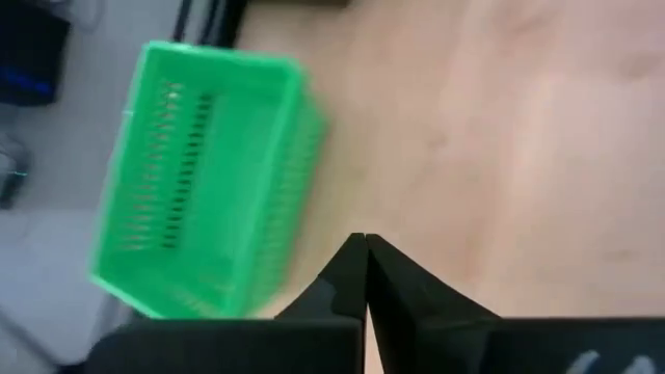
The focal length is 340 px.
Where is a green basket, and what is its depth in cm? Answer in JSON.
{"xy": [218, 145], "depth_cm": 25.5}
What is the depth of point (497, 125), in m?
0.183
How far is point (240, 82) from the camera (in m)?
0.213
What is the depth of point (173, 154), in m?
0.243
